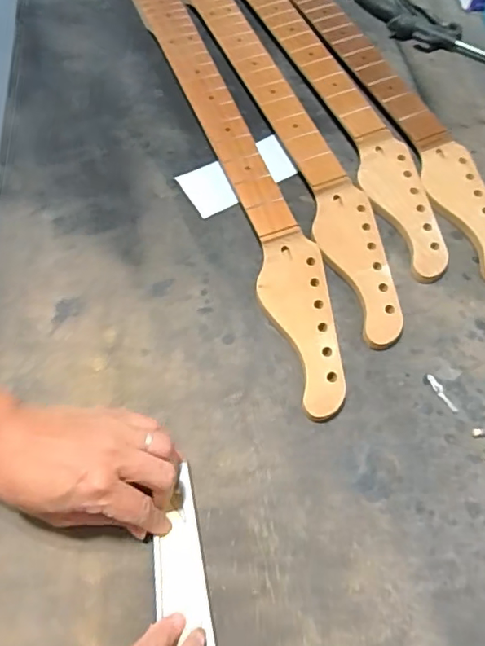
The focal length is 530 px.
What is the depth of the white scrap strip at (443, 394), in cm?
48.7
